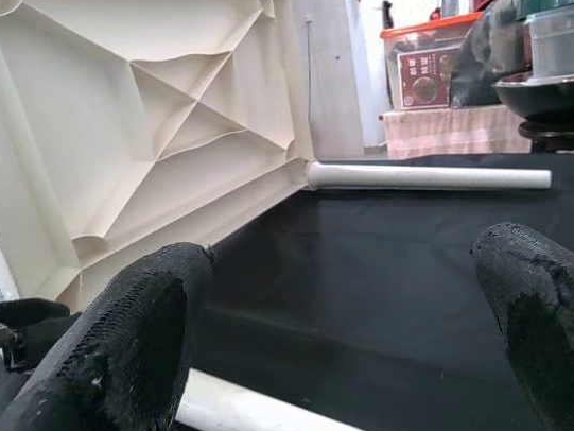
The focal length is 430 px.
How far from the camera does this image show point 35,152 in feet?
1.094

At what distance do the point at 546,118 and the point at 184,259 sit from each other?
3.726ft

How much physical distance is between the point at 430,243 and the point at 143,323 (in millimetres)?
445

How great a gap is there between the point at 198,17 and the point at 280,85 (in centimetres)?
16.2

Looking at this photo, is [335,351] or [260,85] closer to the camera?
[335,351]

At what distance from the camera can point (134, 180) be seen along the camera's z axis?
1.293ft

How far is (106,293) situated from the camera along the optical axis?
0.071 m

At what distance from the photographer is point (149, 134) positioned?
401mm

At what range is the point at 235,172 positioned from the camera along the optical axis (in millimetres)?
540

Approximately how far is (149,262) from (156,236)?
365 millimetres

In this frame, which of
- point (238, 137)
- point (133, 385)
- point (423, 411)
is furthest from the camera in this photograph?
point (238, 137)

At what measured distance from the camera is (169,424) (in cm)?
7.7

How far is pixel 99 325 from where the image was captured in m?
0.065

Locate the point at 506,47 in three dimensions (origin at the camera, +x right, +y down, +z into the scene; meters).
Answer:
(0.655, -0.501, 1.242)

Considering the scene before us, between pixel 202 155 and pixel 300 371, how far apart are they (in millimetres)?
259

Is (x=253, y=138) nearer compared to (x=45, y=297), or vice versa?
(x=45, y=297)

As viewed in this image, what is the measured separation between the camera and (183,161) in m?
0.448

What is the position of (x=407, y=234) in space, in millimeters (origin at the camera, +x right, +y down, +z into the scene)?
(144, 22, 510)

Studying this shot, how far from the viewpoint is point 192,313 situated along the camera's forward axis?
8.6cm

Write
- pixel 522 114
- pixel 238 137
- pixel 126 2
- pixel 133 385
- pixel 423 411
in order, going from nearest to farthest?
pixel 133 385
pixel 423 411
pixel 126 2
pixel 238 137
pixel 522 114

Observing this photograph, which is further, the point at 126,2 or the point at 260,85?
the point at 260,85

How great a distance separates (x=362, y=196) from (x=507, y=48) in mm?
928

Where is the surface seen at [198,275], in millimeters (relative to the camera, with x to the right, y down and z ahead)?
(-18, 12, 89)
